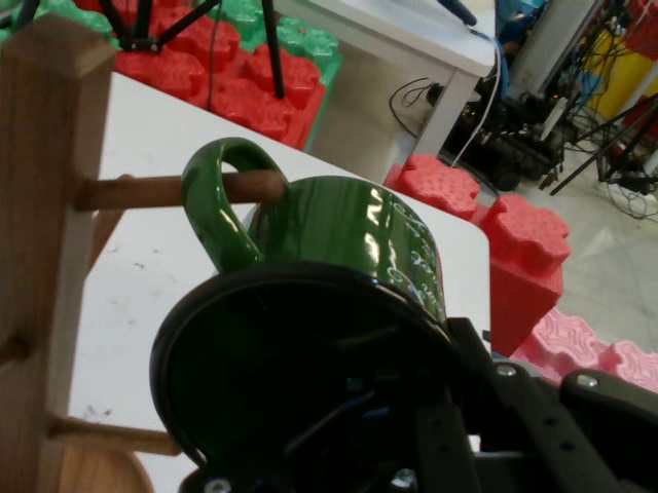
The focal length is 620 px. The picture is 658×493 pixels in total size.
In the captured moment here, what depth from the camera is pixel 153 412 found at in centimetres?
45.1

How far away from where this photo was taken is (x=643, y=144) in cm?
254.8

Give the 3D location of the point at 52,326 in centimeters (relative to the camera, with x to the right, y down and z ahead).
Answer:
(-9.3, 2.7, 21.1)

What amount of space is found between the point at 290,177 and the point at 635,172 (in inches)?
82.98

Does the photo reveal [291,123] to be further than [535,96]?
No

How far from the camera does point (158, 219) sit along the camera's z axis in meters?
0.598

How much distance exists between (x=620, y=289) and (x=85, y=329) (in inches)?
73.32

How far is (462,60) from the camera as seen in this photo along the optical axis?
1233 mm

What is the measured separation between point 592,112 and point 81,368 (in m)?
2.899

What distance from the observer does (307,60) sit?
1.111 metres

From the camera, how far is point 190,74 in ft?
3.104

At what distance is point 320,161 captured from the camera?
77.0cm

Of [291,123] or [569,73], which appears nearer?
[291,123]

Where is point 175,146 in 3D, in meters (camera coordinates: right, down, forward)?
(-0.171, -0.111, 0.691)

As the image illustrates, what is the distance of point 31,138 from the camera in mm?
165

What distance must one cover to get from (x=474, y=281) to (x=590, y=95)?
7.355 ft

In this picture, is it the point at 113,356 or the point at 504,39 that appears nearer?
the point at 113,356

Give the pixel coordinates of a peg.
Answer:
(175, 191)
